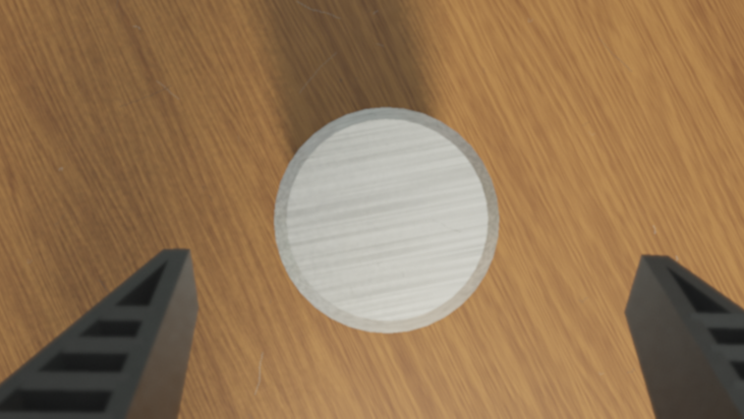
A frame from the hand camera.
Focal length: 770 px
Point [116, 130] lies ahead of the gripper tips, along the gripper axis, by 199 mm.
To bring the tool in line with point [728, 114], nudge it right.
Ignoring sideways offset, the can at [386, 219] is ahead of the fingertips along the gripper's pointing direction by 79 mm.
